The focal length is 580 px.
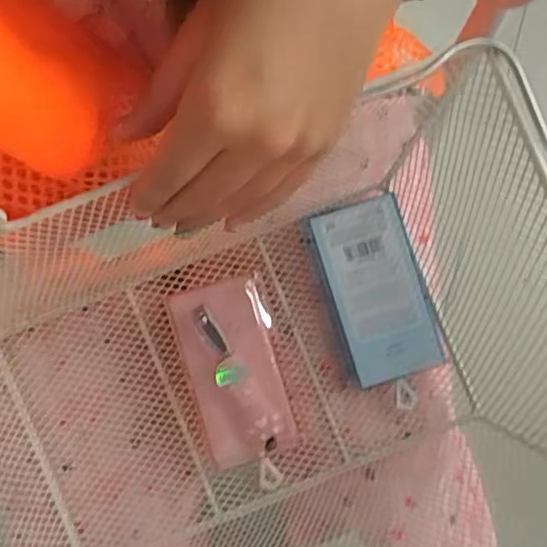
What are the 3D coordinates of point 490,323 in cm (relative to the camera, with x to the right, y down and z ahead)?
(13.5, 3.1, 36.2)

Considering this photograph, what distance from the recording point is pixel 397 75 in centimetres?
26.0

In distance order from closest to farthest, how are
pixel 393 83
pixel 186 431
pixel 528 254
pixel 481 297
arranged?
1. pixel 393 83
2. pixel 528 254
3. pixel 481 297
4. pixel 186 431

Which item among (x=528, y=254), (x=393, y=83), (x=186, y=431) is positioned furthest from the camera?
(x=186, y=431)

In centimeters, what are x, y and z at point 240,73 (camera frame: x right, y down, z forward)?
(-1.1, -6.6, 19.4)

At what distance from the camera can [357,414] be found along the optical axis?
1.345 feet

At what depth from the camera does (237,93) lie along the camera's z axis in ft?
0.637

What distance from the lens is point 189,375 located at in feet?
1.329

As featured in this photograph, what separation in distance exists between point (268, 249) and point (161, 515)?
20.4 centimetres

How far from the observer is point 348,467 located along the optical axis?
0.409 metres

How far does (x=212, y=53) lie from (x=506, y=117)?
15.1 centimetres

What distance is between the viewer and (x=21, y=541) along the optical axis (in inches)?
14.36

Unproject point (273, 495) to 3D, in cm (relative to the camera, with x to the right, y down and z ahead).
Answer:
(0.0, 15.5, 40.7)

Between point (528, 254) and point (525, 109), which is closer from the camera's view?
point (525, 109)

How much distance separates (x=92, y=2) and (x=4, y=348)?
0.237 meters

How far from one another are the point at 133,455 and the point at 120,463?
11 mm

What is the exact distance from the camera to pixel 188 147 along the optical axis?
0.208 metres

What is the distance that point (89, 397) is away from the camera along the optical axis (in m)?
0.410

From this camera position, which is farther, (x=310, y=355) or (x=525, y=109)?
(x=310, y=355)

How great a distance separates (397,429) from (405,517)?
0.058 meters

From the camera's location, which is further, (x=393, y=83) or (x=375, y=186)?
(x=375, y=186)

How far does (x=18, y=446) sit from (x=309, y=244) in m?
0.240

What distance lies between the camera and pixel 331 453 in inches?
16.09
